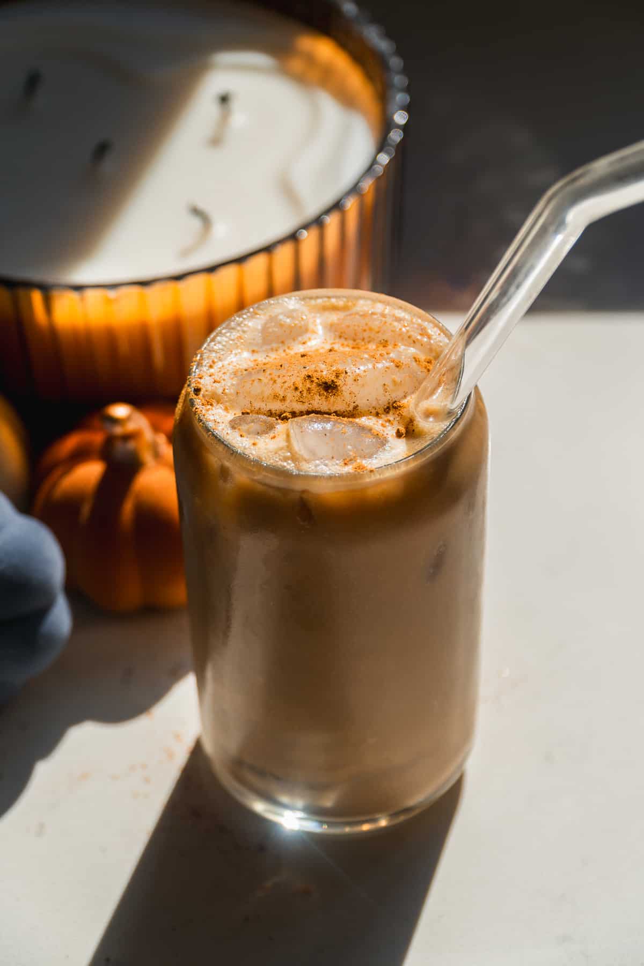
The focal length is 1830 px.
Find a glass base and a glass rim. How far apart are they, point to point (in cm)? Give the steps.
Glass base: at (328, 821), depth ≈ 47.8 cm
Glass rim: at (308, 474), depth ≈ 39.8 cm
Gap across the image ≈ 9.0 cm
Depth gap = 47.8 − 39.8 = 8.0 cm
Distance = √(gap across the image² + depth gap²) = √(9.0² + 8.0²) = 12.0 cm
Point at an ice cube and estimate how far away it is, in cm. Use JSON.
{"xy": [328, 382], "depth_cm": 42.0}
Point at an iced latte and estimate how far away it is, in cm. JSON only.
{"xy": [332, 557], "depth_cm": 41.0}
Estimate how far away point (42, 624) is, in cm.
49.7
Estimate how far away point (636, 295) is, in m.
0.659
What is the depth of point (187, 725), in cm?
51.2
